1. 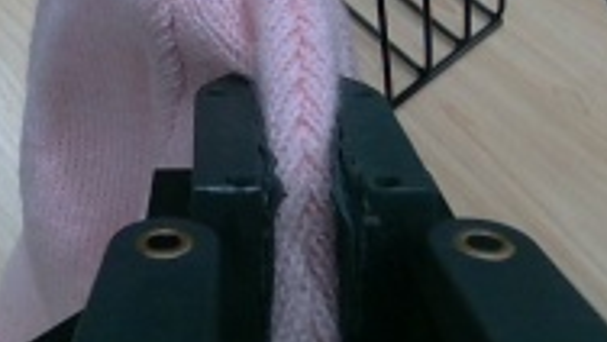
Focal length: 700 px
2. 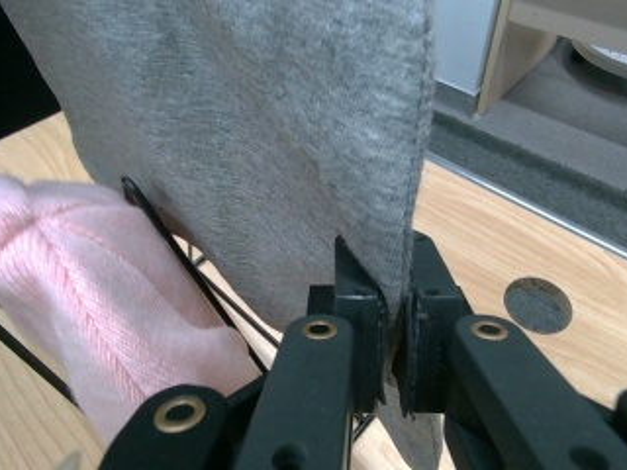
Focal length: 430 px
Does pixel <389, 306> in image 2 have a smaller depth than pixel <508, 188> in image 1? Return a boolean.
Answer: True
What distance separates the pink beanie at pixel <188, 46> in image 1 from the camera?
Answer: 10.5cm.
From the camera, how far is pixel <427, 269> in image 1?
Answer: 7.5cm.
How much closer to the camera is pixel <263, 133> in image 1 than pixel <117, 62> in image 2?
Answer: 5.9cm.
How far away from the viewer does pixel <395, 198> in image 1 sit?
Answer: 7.9cm.
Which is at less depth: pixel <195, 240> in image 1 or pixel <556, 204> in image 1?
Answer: Pixel <195, 240> in image 1.
